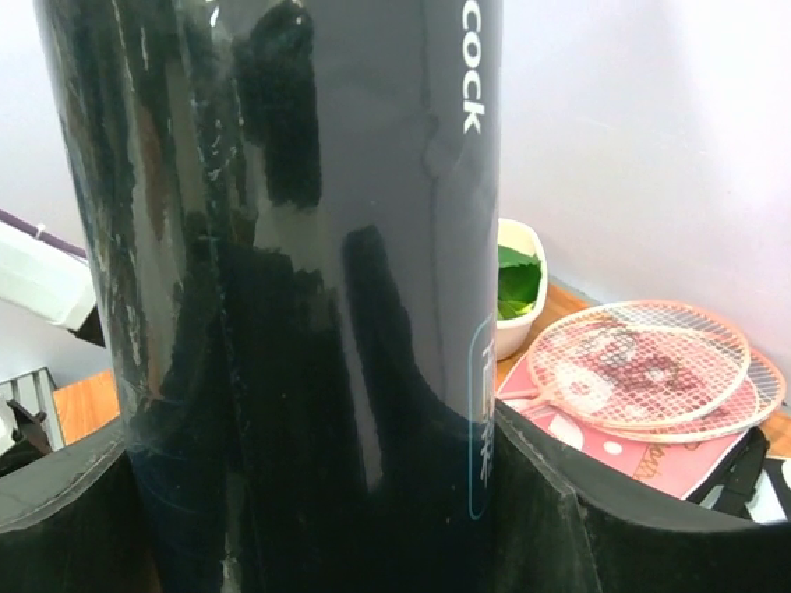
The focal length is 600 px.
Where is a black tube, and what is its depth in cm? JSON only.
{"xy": [283, 122], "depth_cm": 6.7}
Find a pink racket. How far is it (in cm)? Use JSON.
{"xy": [636, 363], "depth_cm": 69.0}
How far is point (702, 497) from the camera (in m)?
0.545
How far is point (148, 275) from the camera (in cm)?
7.8
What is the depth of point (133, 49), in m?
0.068
